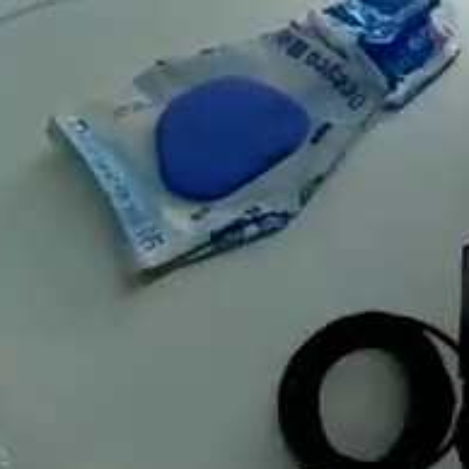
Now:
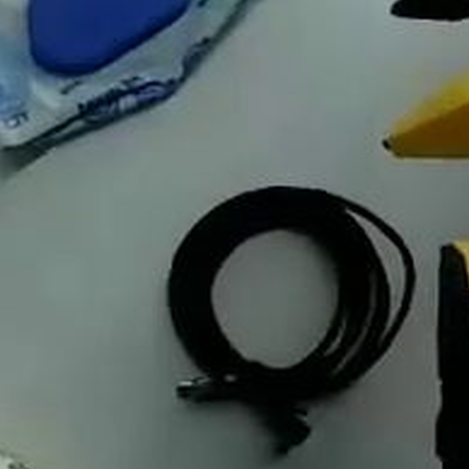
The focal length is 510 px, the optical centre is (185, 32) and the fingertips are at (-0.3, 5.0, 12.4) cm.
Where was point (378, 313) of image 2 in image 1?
[445, 418]
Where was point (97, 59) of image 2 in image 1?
[224, 188]
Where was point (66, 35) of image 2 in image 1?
[195, 161]
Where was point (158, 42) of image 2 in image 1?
[276, 174]
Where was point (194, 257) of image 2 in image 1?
[303, 369]
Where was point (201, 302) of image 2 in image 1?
[309, 407]
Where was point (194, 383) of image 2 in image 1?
out of view
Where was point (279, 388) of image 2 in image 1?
out of view
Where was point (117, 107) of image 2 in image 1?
[241, 235]
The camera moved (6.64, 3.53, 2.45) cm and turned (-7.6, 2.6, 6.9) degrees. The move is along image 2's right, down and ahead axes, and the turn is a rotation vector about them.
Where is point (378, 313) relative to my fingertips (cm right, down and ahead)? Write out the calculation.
Same point in image 1: (445, 418)
Lens distortion: too large to triangulate
Estimated depth ≈ 20.3 cm
Right of the camera ≈ 9.2 cm
Down from the camera ≈ 13.3 cm
From the fingertips = (right, down, depth) - fingertips = (9.2, 13.3, 20.3) - (-0.3, 5.0, 12.4) = (9.5, 8.3, 7.9) cm
Would the fingertips close on that exact spot? no
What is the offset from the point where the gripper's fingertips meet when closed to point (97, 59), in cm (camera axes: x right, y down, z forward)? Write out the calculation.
Same point in image 1: (224, 188)
Lens distortion: small
Corrected for the turn = (224, 188) rotated by (7.6, -2.6, -6.9) degrees = (214, 112)
Parallax in x = 214 - 97 = 117 px
Pixels from centre = 214 - 185 = 29 px
Depth = (focal length * move right - pixels from centre * move ahead) / parallax = (510 * 6.64 - 29 * 2.45) / 117 = (3386.4 - 71.05) / 117 = 3315.35 / 117 = 28.3 cm
Right of the camera = (x - centre x) * depth / focal length = (97 - 185) * 28.3 / 510 = -4.9 cm
Down from the camera = (y - centre y) * depth / focal length = (59 - 32) * 28.3 / 510 = 1.5 cm
From the fingertips = (right, down, depth) - fingertips = (-4.9, 1.5, 28.3) - (-0.3, 5.0, 12.4) = (-4.6, -3.5, 15.9) cm
Would the fingertips close on that exact spot? no
